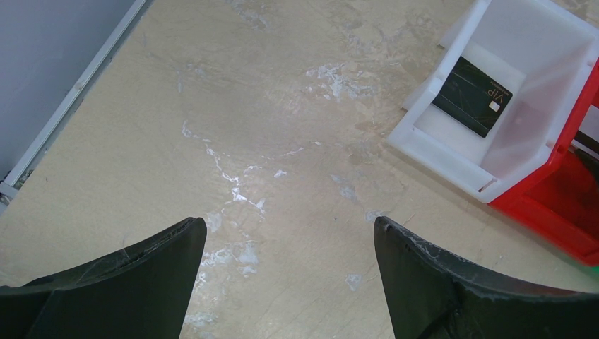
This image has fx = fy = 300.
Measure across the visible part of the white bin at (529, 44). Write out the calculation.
True span ≈ 12.4 cm
Edges: (442, 57), (561, 128)
Span in pixels = √((561 - 442)² + (128 - 57)²) = 139 px
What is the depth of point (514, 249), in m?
0.325
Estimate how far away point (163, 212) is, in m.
0.305
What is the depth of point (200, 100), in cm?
32.2
